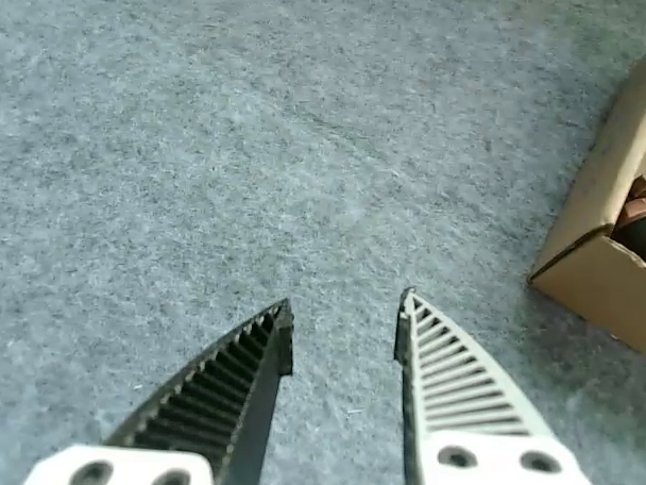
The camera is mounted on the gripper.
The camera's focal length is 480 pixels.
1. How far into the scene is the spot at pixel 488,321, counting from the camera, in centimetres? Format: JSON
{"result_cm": 19.0}
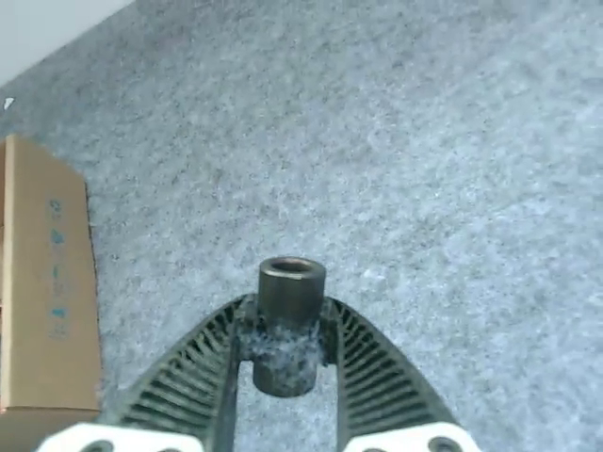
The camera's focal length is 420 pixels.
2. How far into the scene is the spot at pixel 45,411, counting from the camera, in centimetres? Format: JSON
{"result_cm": 17.3}
